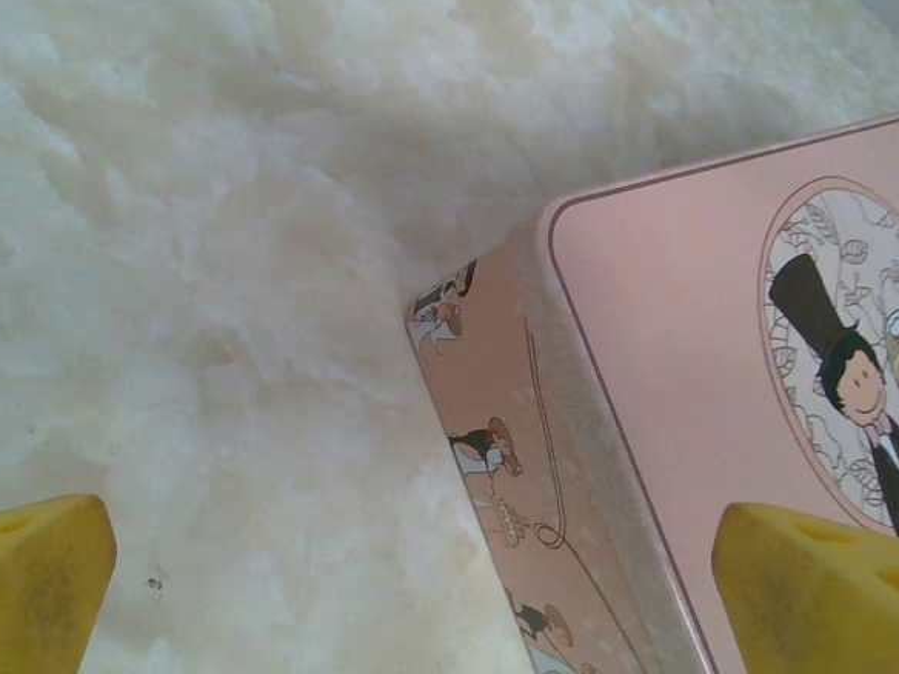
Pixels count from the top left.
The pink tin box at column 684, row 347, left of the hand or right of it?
right
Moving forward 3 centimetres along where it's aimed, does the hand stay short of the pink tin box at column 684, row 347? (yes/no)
yes
